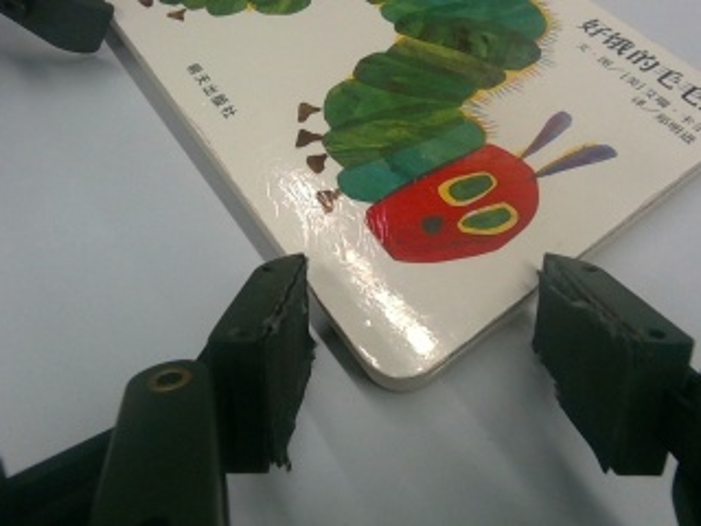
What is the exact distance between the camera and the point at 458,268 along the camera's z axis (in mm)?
99

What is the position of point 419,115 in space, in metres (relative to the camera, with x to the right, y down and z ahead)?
(0.019, -0.040, 0.127)

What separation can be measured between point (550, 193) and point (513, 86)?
4.2cm

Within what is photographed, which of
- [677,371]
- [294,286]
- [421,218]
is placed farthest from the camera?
[421,218]

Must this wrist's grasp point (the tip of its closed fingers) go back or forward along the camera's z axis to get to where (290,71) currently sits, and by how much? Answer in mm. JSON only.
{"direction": "forward", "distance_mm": 28}

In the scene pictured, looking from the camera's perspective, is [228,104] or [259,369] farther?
[228,104]

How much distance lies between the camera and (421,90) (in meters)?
0.132

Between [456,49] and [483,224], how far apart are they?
6.9 centimetres

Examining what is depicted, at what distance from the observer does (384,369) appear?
98 mm

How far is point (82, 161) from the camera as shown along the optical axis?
144 millimetres

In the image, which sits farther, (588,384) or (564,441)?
(564,441)

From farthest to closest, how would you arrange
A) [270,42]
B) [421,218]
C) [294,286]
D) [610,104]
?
[270,42] → [610,104] → [421,218] → [294,286]

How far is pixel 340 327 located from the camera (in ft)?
0.306

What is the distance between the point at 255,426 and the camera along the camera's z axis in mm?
68

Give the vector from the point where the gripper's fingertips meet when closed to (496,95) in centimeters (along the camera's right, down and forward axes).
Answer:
(2.4, -5.3, 1.9)

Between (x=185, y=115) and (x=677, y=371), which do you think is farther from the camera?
(x=185, y=115)

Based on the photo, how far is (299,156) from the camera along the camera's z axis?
4.72 inches

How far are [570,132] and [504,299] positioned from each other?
5.6 centimetres

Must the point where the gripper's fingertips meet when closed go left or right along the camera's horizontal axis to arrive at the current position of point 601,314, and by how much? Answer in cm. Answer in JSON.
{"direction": "right", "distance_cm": 2.2}

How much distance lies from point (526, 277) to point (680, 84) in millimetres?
88

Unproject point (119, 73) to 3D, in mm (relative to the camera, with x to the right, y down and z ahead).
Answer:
(-77, -64, 164)

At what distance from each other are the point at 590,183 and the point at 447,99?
45 millimetres

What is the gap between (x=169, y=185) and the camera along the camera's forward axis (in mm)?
137

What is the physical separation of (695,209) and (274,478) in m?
0.123

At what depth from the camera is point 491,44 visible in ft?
0.472

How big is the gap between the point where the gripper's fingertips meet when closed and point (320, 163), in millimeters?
40

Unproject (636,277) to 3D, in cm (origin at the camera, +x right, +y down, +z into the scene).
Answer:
(7.0, 0.3, 11.1)
